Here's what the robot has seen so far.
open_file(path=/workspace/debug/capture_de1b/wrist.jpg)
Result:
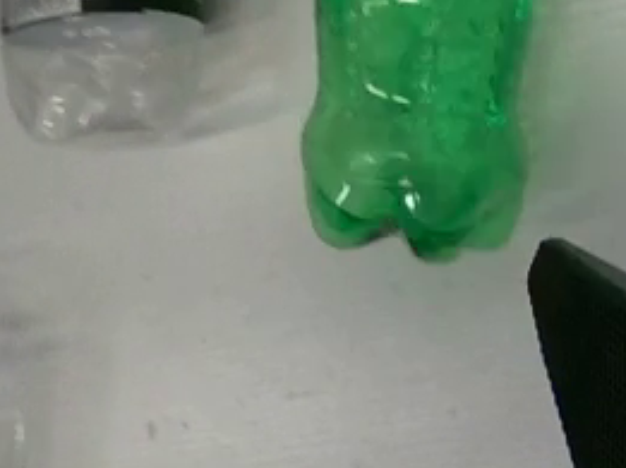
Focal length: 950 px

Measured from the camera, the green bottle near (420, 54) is 9.2 inches away.
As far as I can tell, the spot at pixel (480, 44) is 9.2 inches from the camera.
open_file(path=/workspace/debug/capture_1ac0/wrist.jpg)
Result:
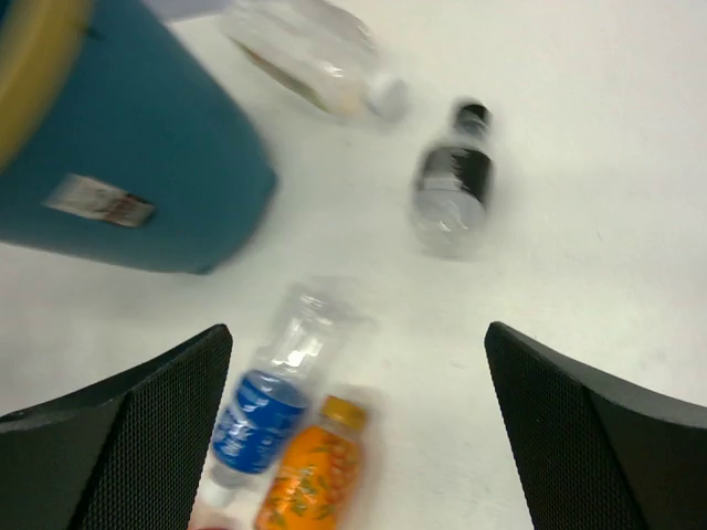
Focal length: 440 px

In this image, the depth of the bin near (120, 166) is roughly 11.3 inches.
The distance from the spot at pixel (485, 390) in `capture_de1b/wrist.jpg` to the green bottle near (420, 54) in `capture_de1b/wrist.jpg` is 4.7 inches.
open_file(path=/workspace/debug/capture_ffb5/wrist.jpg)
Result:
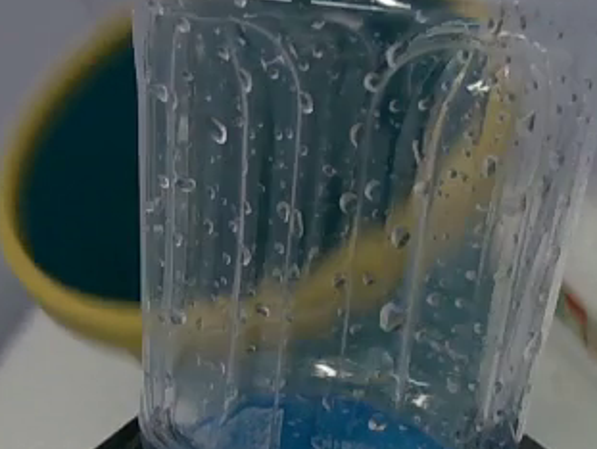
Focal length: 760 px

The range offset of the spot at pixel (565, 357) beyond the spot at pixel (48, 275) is 7.3 inches.
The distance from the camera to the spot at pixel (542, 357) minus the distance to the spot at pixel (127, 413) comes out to -3.3 inches.
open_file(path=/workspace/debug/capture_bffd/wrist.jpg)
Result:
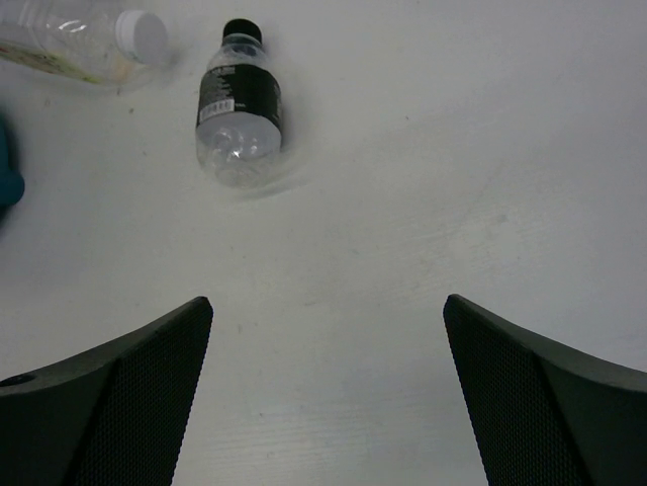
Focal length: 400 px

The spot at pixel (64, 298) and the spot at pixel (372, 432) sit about 12.0 inches from each other.
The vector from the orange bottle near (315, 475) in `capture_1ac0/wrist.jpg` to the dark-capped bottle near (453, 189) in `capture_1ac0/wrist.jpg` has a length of 9.7 inches.
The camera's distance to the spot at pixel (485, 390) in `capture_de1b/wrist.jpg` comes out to 12.0 inches.
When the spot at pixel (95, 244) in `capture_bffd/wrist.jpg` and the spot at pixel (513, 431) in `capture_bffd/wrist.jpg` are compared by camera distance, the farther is the spot at pixel (95, 244) in `capture_bffd/wrist.jpg`.
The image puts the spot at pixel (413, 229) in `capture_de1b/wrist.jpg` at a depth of 9.8 inches.
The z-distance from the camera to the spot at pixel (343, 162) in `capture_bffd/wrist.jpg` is 12.2 inches.
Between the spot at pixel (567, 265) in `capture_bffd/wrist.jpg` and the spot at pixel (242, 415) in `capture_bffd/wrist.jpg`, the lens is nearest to the spot at pixel (567, 265) in `capture_bffd/wrist.jpg`.
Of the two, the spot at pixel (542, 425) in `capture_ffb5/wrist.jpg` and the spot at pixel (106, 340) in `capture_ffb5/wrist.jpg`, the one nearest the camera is the spot at pixel (106, 340) in `capture_ffb5/wrist.jpg`.
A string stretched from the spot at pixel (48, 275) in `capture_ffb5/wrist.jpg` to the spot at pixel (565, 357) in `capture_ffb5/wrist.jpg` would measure 14.1 inches.
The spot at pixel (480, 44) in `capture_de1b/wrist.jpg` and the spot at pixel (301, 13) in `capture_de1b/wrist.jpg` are 3.2 inches apart.
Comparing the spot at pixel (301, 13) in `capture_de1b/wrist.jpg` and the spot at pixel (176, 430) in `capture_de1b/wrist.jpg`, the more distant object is the spot at pixel (176, 430) in `capture_de1b/wrist.jpg`.
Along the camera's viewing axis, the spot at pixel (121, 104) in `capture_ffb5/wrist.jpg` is 17.2 inches out.
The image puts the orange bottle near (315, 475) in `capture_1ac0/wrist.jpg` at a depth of 13.0 inches.
